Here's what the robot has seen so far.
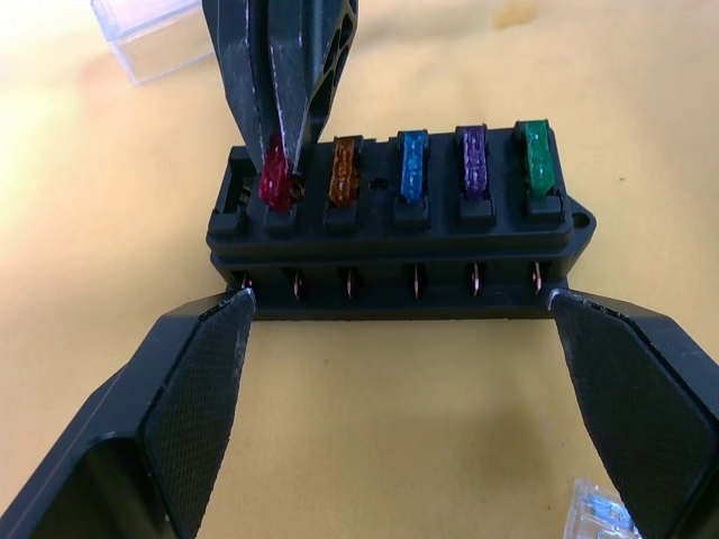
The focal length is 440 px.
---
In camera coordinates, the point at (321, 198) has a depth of 11.7 cm.
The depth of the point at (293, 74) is 10.1 cm.
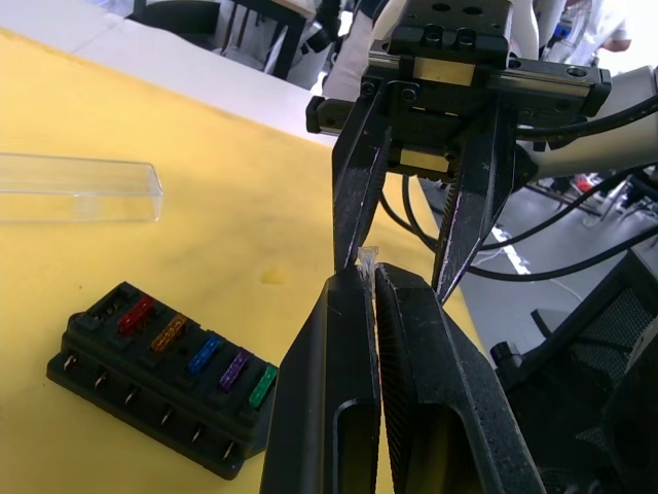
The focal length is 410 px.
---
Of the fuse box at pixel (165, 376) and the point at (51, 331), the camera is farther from the point at (51, 331).
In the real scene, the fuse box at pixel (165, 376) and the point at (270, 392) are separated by 4.4 cm, point to point.
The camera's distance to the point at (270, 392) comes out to 17.3 cm.
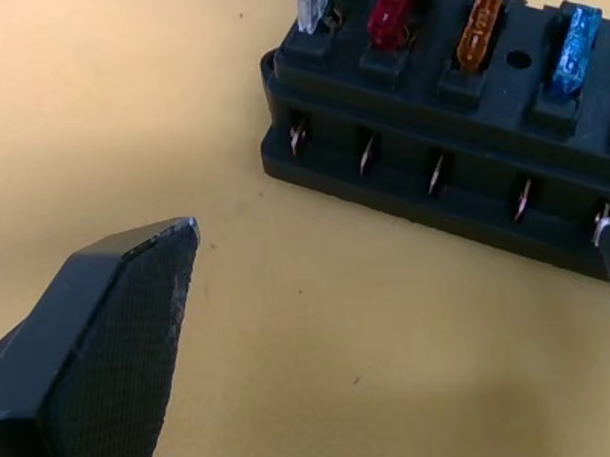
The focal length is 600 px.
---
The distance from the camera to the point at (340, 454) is 11.0 cm.
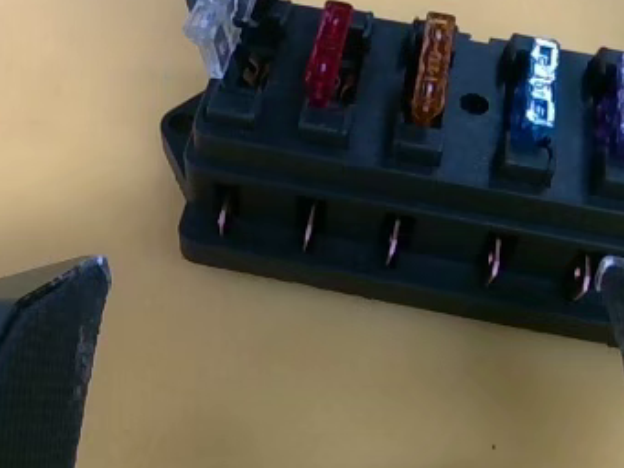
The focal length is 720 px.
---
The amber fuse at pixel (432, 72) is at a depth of 12.6 cm.
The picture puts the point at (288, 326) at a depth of 13.8 cm.
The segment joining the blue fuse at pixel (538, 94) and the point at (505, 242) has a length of 2.6 cm.
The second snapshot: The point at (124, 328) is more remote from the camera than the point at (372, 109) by 4.2 cm.
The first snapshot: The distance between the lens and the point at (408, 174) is 11.1 cm.
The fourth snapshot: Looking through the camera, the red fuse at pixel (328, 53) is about 12.5 cm away.
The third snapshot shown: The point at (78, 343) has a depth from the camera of 6.4 cm.
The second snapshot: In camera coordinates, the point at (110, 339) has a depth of 16.6 cm.
